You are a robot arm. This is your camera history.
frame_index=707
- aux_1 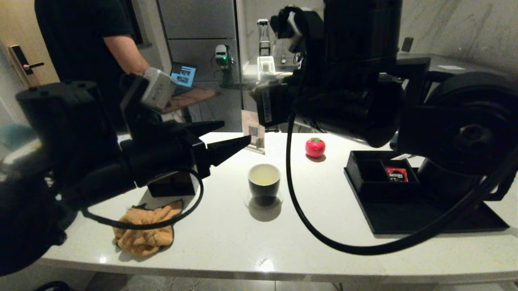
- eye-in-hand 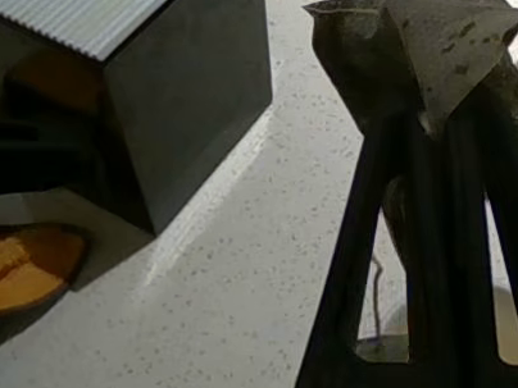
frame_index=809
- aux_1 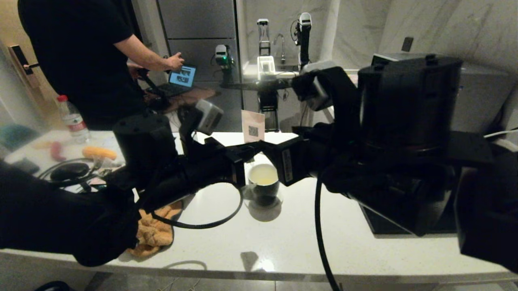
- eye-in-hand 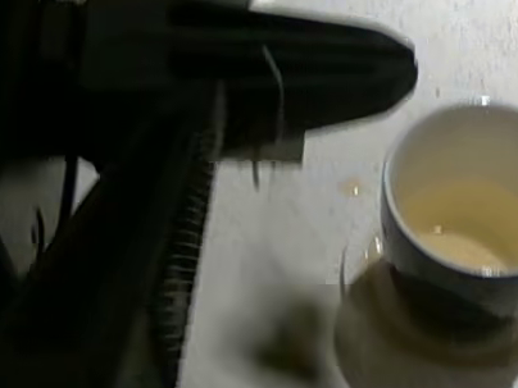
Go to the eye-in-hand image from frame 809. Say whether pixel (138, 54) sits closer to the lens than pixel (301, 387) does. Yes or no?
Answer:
Yes
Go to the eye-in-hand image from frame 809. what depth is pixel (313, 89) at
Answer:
Roughly 0.185 meters
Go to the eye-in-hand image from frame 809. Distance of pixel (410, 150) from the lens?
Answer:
Roughly 0.369 meters
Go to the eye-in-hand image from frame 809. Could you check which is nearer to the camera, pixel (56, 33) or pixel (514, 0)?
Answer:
Pixel (56, 33)
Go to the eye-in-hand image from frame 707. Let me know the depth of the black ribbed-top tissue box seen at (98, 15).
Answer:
Roughly 0.418 meters
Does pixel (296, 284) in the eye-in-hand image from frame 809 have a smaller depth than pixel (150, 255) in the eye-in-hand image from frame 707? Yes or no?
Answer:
Yes
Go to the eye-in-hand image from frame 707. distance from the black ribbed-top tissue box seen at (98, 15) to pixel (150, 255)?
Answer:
Roughly 0.158 meters
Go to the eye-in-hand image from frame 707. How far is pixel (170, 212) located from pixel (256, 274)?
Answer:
Roughly 0.067 meters
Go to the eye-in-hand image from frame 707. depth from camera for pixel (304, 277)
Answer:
Roughly 0.494 meters
